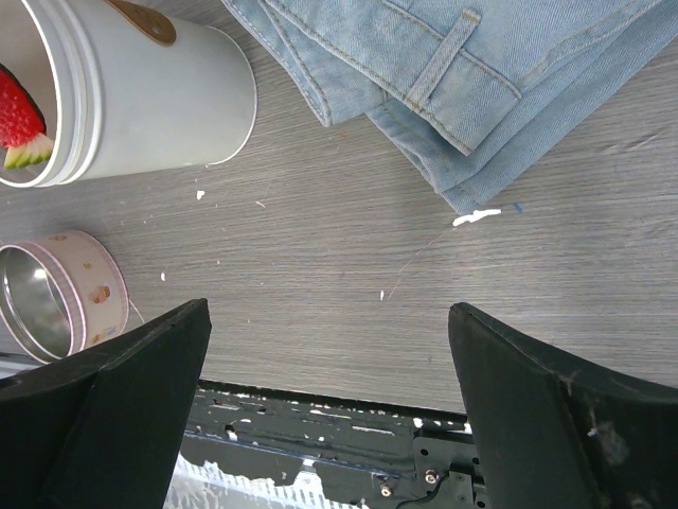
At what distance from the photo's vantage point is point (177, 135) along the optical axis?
26.5cm

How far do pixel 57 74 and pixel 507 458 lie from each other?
0.231 m

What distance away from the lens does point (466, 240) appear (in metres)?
0.278

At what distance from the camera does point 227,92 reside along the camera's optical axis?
29.0cm

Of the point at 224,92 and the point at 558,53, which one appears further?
the point at 224,92

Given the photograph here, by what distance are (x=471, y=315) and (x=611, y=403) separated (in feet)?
0.212

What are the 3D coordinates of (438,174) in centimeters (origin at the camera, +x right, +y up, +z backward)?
(6.0, 4.9, -23.8)

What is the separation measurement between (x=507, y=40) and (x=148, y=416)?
9.05 inches

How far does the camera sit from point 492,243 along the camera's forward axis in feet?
0.891

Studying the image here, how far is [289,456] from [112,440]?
0.359 m

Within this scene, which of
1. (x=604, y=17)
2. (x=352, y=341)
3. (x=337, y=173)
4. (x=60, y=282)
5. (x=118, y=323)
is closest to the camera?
(x=604, y=17)

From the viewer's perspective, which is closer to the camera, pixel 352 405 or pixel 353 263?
pixel 353 263

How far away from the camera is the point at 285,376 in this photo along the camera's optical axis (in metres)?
0.386

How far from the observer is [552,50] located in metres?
0.204

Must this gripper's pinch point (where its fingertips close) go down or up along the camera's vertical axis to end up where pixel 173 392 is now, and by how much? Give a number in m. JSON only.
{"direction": "down", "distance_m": 0.020}

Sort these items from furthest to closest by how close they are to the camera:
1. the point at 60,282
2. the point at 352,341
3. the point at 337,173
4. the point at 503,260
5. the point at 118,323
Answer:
the point at 118,323
the point at 60,282
the point at 352,341
the point at 337,173
the point at 503,260

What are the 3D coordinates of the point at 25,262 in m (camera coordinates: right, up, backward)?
(-0.329, -0.003, -0.440)

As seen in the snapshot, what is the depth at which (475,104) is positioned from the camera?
0.733 feet

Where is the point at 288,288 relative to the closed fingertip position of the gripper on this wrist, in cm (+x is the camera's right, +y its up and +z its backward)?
(-3.6, -0.7, -20.6)

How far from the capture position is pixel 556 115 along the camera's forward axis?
0.222 meters

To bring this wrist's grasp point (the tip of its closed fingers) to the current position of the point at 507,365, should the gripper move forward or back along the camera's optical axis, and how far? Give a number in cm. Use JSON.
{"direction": "back", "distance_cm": 5.1}

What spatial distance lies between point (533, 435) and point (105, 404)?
8.8 cm

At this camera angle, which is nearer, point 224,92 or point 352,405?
point 224,92

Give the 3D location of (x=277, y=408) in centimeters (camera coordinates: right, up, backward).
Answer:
(-5.5, -14.5, -40.2)

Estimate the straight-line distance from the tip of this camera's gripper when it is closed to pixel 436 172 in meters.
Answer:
0.127

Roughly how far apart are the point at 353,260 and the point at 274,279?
0.256 ft

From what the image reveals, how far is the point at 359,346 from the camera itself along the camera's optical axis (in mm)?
340
